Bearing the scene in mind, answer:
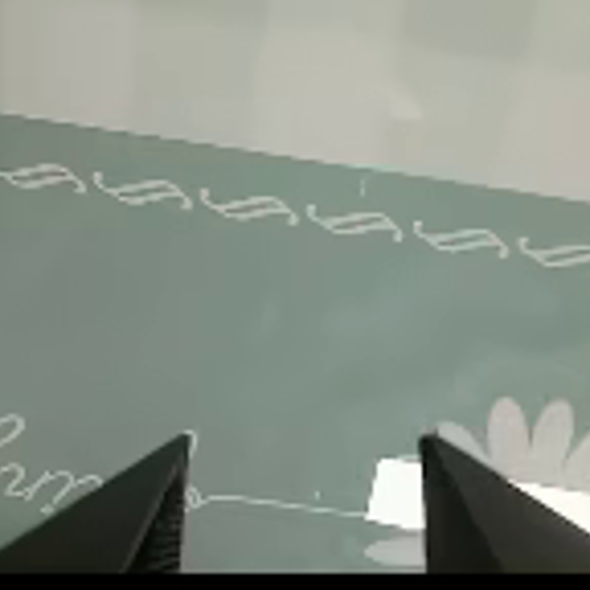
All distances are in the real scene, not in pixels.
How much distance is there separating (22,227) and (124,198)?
0.04 metres

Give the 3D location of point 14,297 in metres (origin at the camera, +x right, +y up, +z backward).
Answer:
(-0.098, -0.001, -0.329)

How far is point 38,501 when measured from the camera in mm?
362

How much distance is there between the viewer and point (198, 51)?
0.29 metres

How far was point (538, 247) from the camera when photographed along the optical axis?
319 millimetres

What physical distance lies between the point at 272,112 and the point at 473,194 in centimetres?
7.2

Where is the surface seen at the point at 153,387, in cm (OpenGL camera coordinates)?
(-5.2, -3.4, -34.3)

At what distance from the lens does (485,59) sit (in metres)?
0.29

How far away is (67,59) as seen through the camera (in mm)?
294

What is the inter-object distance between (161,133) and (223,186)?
0.03m

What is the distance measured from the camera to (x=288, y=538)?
36.9cm

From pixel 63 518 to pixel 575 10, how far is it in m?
0.22

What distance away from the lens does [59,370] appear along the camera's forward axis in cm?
34.1

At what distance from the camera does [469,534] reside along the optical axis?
0.16 metres

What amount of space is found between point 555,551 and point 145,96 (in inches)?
8.19

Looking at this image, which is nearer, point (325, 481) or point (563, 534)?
point (563, 534)

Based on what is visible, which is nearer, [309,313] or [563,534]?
[563,534]

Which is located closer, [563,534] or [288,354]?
[563,534]

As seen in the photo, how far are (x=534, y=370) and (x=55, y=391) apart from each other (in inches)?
6.86

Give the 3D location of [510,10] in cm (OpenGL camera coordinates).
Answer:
(6.6, 8.7, -28.6)

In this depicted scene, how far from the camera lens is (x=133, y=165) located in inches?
12.18
